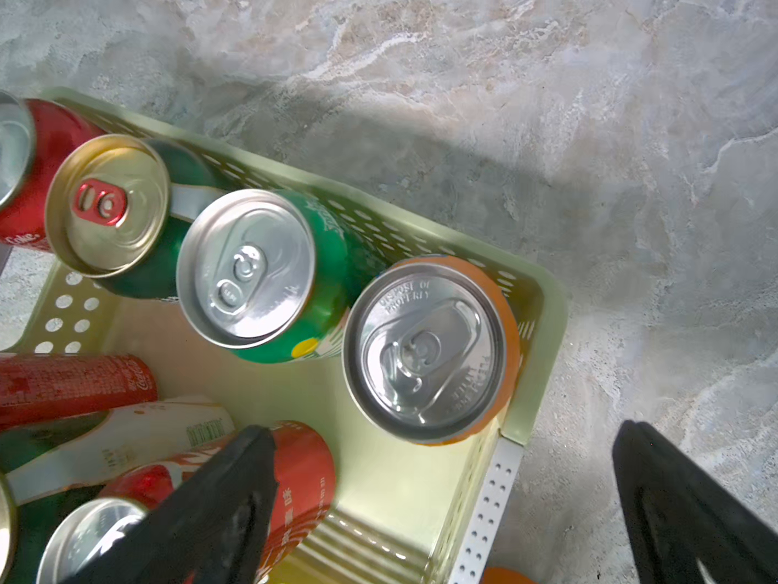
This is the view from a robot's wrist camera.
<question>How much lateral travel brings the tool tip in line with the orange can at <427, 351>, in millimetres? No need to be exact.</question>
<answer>Best guess: 5 mm to the left.</answer>
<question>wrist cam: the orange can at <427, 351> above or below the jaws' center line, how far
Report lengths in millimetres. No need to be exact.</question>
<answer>Approximately 18 mm up.</answer>
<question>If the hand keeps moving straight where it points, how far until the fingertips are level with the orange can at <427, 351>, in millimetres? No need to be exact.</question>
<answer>Around 35 mm to go.</answer>
